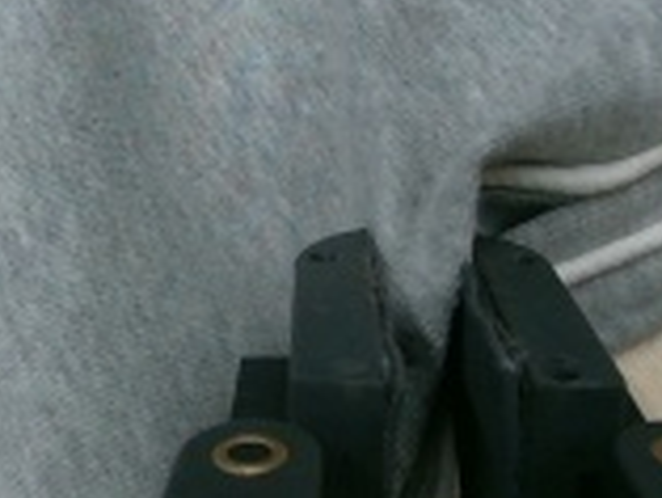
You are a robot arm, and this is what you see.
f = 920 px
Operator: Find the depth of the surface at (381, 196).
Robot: 9.6 cm
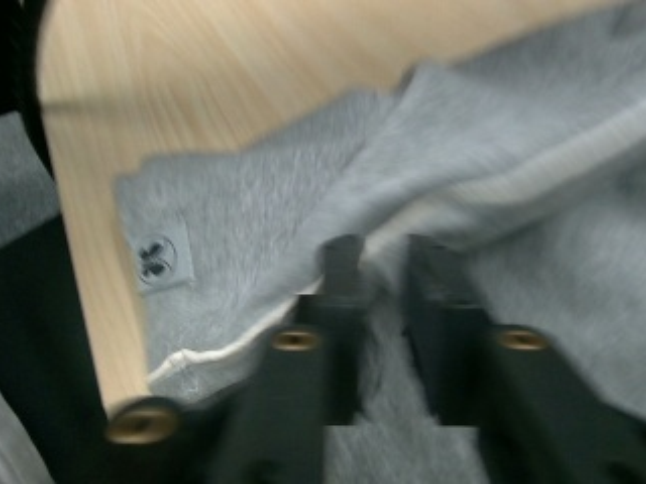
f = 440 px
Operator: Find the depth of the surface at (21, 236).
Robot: 26.8 cm
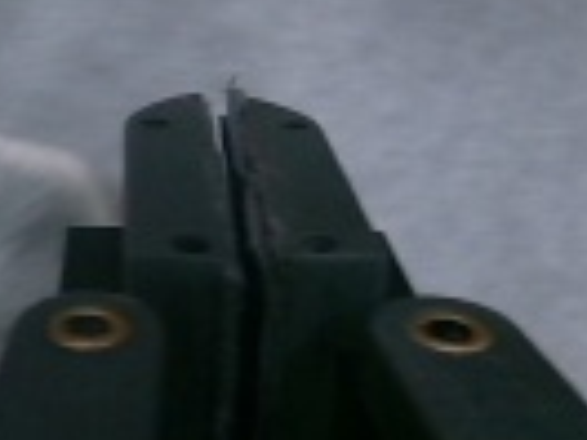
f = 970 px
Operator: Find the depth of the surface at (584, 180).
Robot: 21.3 cm
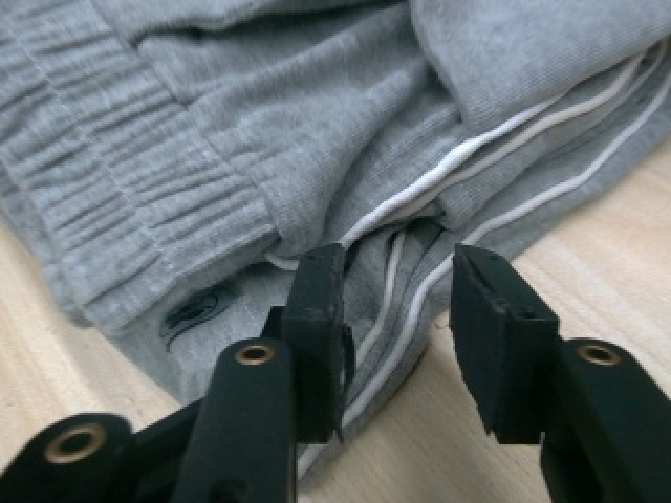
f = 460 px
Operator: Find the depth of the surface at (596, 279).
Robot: 11.7 cm
